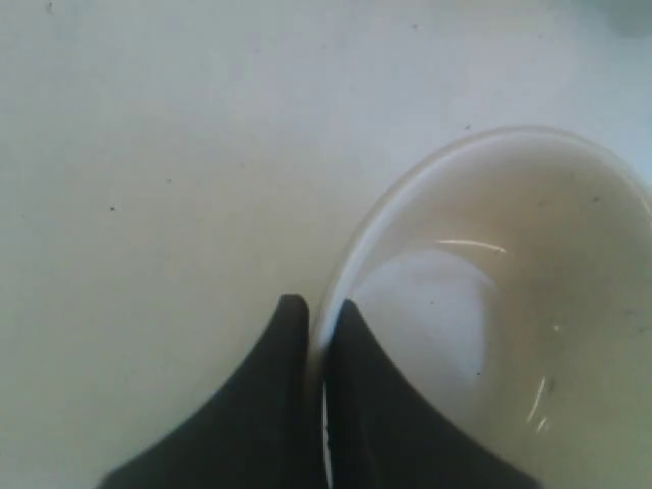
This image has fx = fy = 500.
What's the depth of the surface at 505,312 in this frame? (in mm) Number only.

171

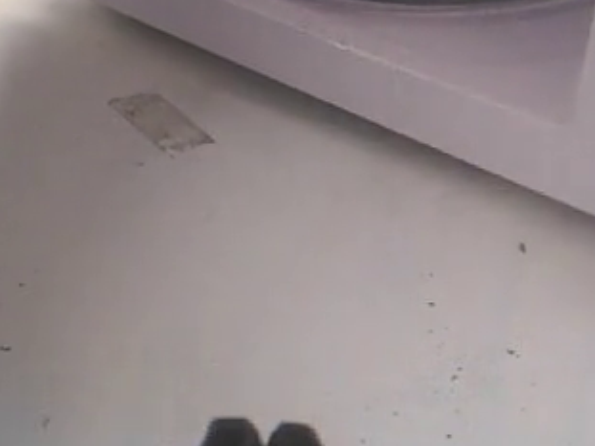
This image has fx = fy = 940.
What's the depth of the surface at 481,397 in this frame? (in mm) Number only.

304

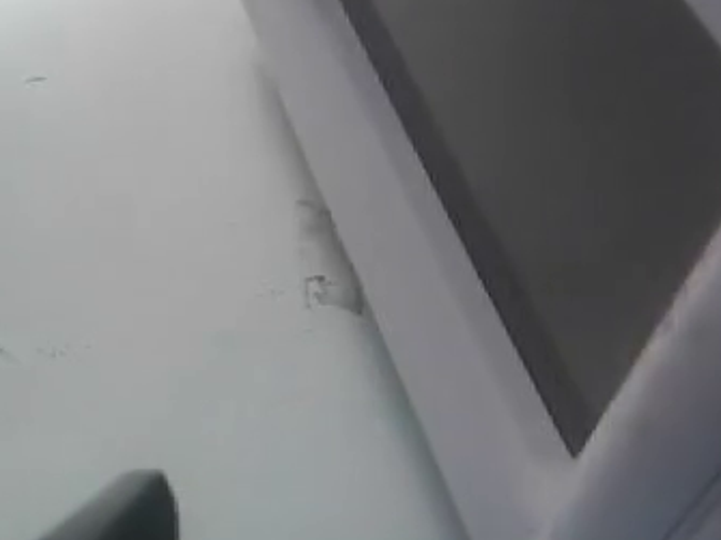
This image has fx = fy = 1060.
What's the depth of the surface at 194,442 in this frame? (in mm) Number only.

334

